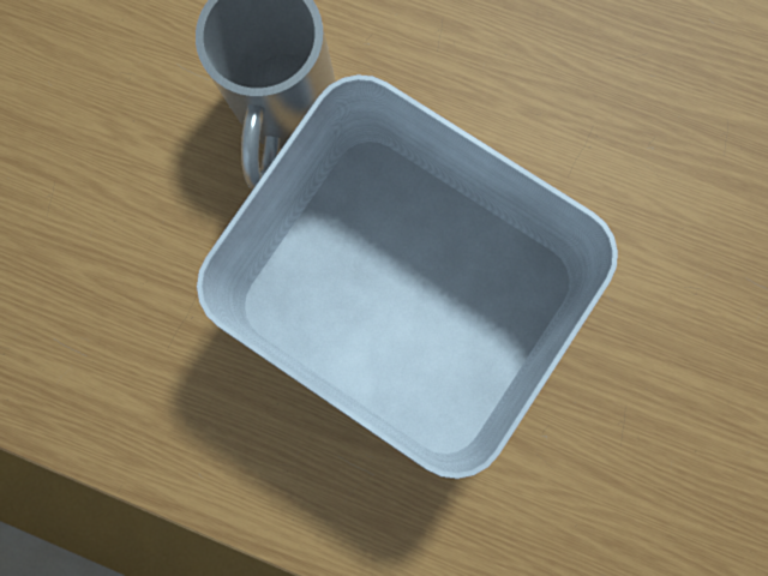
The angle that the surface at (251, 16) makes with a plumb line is 0 deg.
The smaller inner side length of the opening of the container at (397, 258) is 6 in.
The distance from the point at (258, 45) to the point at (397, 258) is 7 in.
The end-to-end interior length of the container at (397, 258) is 7 in.
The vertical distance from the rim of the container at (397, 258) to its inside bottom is 4 in.
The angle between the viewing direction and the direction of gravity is 7 deg.
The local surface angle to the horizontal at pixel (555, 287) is 0 deg.
